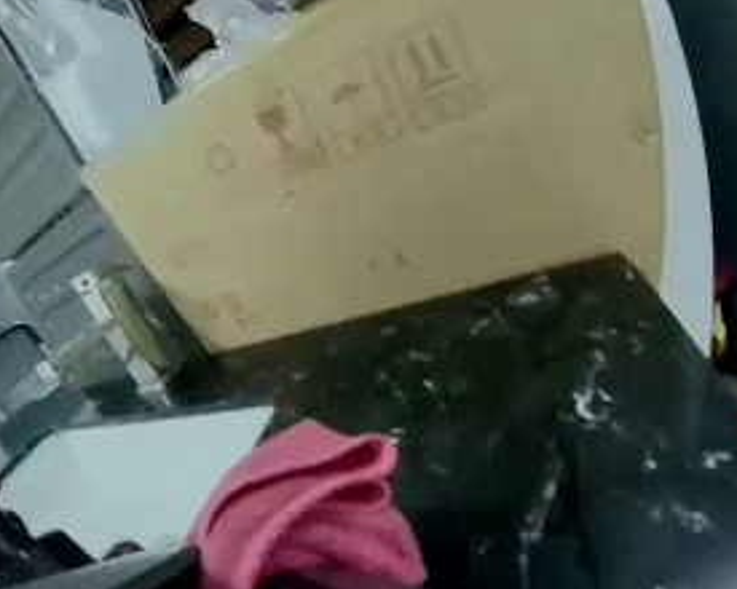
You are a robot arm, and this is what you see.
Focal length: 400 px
Which would the camera see as farther away: pixel 582,432 or the cloth at pixel 296,507?
pixel 582,432
Would pixel 505,226 be more than 30 inches from the camera in this shot?
no
Guess how far pixel 531,485 is from the lens. Answer in inches.
7.1
Give an estimate of the distance between the cloth at pixel 296,507 and pixel 202,287. Answer in inches.
14.7
